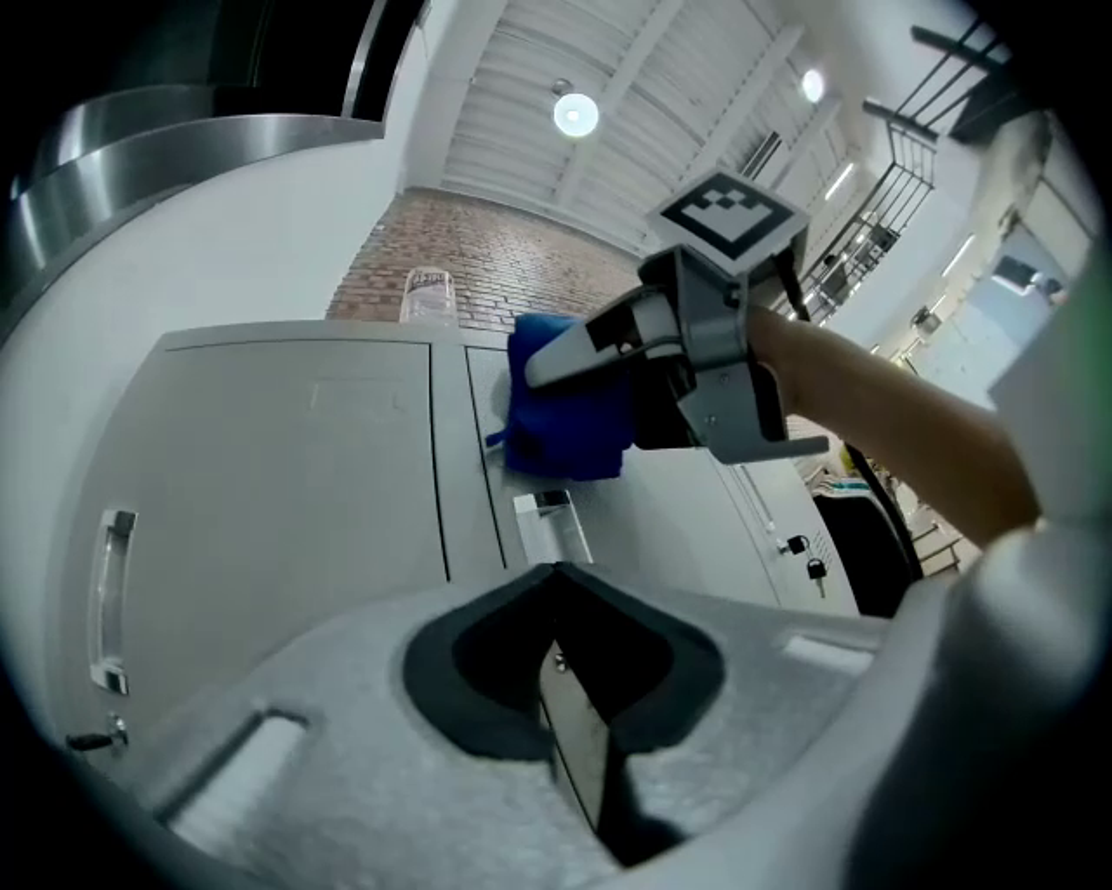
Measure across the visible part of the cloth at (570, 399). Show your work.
Actual span: about 8.7 cm
Edges: (509, 388), (632, 411)
Span in pixels = sqrt((632 - 509)^2 + (411 - 388)^2) = 125 px
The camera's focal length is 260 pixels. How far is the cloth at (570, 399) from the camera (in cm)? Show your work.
Depth = focal length * actual span / span in pixels = 260 * 8.7 / 125 = 18.1 cm
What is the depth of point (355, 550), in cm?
11.0
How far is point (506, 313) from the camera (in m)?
1.098
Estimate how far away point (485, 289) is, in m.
1.158
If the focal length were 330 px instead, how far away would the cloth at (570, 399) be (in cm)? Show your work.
Depth = focal length * actual span / span in pixels = 330 * 8.7 / 125 = 23.0 cm
